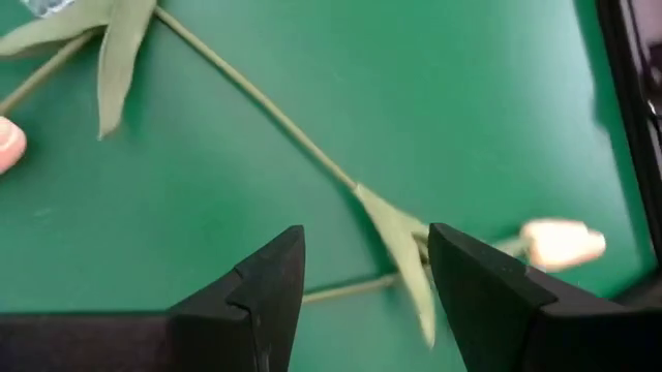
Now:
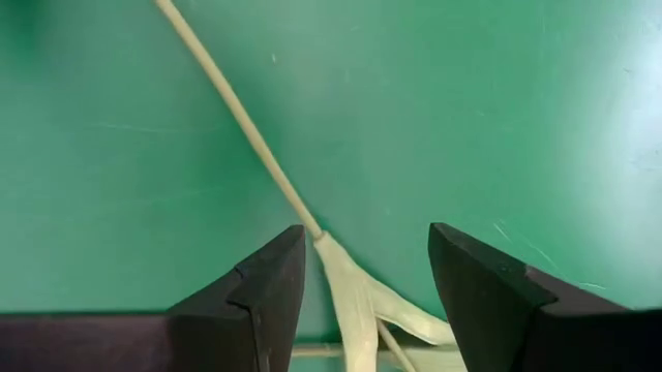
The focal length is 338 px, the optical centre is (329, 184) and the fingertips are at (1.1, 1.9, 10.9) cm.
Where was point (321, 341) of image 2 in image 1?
[376, 275]
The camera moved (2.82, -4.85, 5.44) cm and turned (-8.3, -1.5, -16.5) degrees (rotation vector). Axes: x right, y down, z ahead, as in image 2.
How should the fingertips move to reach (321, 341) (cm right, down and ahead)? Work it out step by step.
In image 1: (376, 275)
Lens distortion: small
Without the rotation = (376, 275) rotated by (8.3, 1.5, 16.5) degrees = (363, 235)
Shift in y = 235 - 341 = -106 px
Pixels from centre = 235 - 184 = 51 px
Depth = (focal length × move down - pixels from centre × move ahead) / shift = (338 × (-4.85) - 51 × 5.44) / (-106) = (-1639.3 - 277.44) / (-106) = -1916.74 / (-106) = 18.1 cm
Right of the camera = (x - centre x) × depth / focal length = (321 - 329) × 18.1 / 338 = -0.4 cm
Down from the camera = (y - centre y) × depth / focal length = (341 - 184) × 18.1 / 338 = 8.4 cm
Offset = (right, down, depth) - fingertips = (-0.4, 8.4, 18.1) - (1.1, 1.9, 10.9) = (-1.5, 6.5, 7.2) cm
Would closing now pinch that exact spot? no
